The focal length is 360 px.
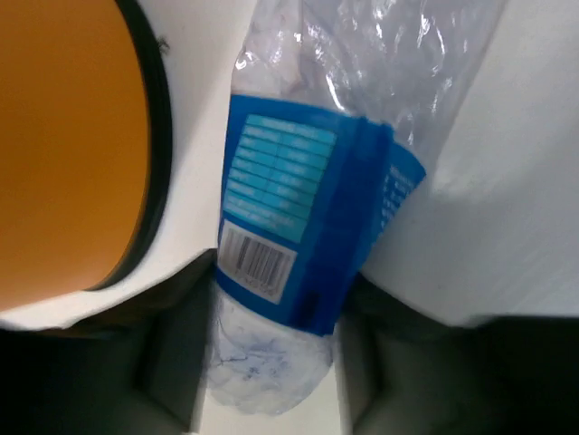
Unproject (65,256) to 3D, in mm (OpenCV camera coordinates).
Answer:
(-120, 19, 189)

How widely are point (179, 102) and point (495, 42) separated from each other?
0.155m

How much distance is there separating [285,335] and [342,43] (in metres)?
0.115

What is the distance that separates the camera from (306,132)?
11.0cm

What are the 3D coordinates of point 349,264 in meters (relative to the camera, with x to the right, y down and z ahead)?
(0.019, 0.014, 0.112)

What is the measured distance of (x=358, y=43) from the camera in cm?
14.1

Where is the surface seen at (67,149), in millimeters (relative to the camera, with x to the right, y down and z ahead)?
(-103, -33, 163)

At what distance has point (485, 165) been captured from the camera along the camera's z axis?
0.414 ft

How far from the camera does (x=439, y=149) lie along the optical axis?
0.133 m

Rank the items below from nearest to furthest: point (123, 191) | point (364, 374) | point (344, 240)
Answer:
1. point (364, 374)
2. point (344, 240)
3. point (123, 191)

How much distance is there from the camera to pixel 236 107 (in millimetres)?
120

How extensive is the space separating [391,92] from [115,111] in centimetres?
13.5

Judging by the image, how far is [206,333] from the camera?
0.397 feet

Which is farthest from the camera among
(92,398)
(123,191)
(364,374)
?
(123,191)

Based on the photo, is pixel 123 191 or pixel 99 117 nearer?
pixel 99 117

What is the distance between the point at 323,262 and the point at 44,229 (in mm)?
141

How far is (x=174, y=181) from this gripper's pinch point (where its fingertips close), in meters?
0.096

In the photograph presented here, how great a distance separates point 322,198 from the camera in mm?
109

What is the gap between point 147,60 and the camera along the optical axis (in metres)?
0.196

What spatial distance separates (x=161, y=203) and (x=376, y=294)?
158 millimetres

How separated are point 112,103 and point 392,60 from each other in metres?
0.135

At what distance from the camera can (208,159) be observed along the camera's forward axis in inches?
7.64

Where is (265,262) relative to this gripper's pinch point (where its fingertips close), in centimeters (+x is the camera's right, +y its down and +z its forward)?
(-0.2, -0.3, -3.5)

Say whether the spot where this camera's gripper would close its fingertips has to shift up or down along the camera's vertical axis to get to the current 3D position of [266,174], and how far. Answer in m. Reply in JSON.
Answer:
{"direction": "up", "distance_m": 0.031}

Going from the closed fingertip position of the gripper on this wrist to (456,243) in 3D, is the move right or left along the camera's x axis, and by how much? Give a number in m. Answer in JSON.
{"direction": "right", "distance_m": 0.069}

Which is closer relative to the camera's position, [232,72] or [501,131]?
[501,131]

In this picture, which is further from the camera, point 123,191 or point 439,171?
point 123,191
